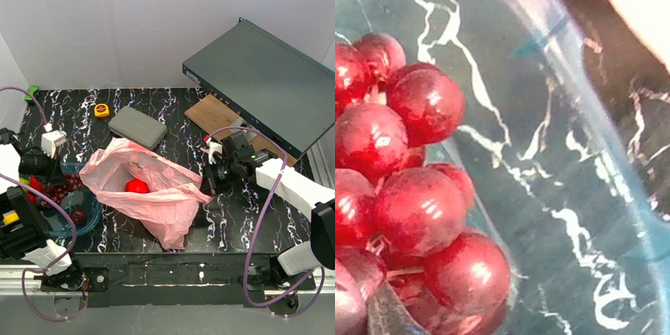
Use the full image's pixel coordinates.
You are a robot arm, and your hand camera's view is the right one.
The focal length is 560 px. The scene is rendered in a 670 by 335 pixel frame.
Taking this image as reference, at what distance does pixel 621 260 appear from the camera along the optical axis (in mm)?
343

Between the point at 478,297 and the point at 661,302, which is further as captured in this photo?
the point at 661,302

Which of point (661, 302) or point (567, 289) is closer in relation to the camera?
point (661, 302)

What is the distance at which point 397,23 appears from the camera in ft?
0.839

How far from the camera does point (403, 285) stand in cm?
14.6

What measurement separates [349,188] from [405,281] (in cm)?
3.0

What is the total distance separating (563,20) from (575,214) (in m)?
0.145

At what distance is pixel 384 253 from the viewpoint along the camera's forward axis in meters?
0.144

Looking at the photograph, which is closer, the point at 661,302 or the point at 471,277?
the point at 471,277

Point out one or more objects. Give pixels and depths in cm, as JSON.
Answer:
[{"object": "teal translucent plastic tub", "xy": [652, 252], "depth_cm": 23.5}]

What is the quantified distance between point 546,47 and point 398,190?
0.085 m

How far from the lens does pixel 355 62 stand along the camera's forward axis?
0.537 ft

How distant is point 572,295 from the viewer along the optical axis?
329 millimetres

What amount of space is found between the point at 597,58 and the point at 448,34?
85 mm

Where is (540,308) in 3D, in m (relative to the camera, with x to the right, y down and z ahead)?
(0.020, 0.078, 0.319)

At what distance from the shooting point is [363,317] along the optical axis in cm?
11.3

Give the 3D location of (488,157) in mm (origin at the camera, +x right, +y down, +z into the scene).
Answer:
(-8, -5, 290)

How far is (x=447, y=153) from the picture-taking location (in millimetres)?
277
